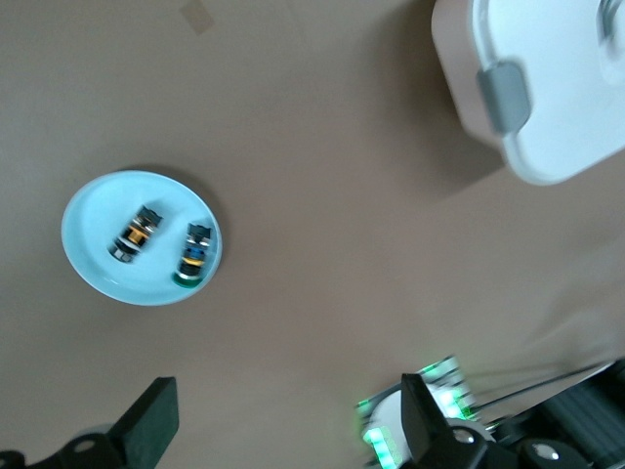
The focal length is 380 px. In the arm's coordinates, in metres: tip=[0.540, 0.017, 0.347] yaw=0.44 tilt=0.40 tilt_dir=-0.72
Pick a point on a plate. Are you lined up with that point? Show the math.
Plate: pixel (103, 207)
Going straight down, the gripper lands at: (259, 167)
Offset right in the image ≈ -0.196 m
Offset up in the image ≈ -0.036 m
Image right, in the arm's axes = (cos(yaw), sin(yaw)) = (cos(0.44), sin(0.44)) = (0.905, 0.426)
Image up, in the arm's axes = (-sin(yaw), cos(yaw)) = (-0.426, 0.905)
Move = offset right · image right + offset up · image up = -0.196 · (0.905, 0.426) + (-0.036) · (-0.426, 0.905) = (-0.162, -0.116) m
Goal = tip + move = (0.540, 0.017) + (-0.162, -0.116) = (0.378, -0.099) m
Distance to move = √((-0.162)² + (-0.116)²) = 0.199 m
Lined up (within 0.02 m)? 0.199 ≥ 0.02, so no
